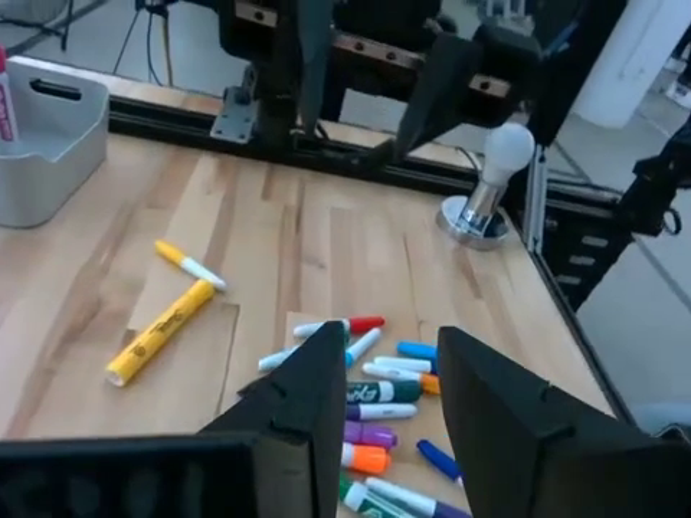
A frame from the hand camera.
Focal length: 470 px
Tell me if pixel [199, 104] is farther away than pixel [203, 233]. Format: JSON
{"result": true}

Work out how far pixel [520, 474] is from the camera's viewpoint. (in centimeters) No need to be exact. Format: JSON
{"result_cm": 7}

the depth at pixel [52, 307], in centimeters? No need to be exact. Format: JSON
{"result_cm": 39}

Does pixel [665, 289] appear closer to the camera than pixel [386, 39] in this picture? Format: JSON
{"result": false}

